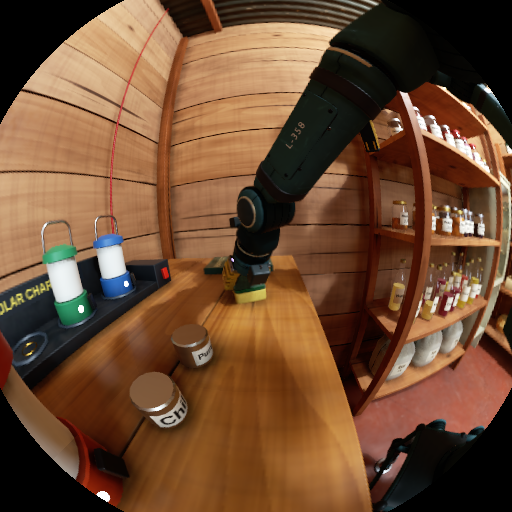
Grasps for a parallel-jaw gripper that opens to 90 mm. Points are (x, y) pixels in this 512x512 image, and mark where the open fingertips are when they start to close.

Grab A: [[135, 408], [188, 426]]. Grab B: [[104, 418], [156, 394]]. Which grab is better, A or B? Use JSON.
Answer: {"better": "A", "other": "finger_hits_object"}

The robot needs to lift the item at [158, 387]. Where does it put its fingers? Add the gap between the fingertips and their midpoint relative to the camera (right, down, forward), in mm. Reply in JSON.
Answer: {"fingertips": [[137, 422], [190, 390]], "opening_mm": 70, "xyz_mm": [-87, 144, 104]}

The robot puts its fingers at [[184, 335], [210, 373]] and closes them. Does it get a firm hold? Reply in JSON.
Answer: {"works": true}

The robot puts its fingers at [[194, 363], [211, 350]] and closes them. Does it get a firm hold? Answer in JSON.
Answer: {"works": false, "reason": "too_narrow"}

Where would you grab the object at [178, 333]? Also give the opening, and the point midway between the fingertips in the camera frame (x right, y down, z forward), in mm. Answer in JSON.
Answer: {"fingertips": [[170, 357], [219, 345]], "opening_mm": 68, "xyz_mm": [-79, 124, 190]}

